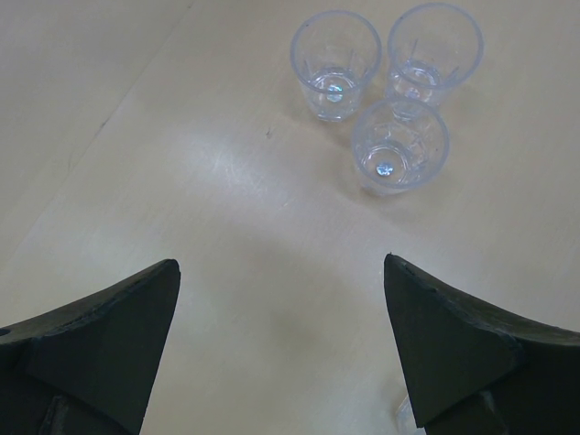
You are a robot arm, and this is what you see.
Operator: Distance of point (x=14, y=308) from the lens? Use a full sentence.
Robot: The camera is separated from point (x=14, y=308) by 32.1cm.
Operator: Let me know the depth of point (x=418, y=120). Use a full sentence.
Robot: As far as I can tell, point (x=418, y=120) is 29.0cm from the camera.
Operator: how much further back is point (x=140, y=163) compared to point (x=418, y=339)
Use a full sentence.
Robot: Relative to point (x=418, y=339), point (x=140, y=163) is further back by 22.1cm.
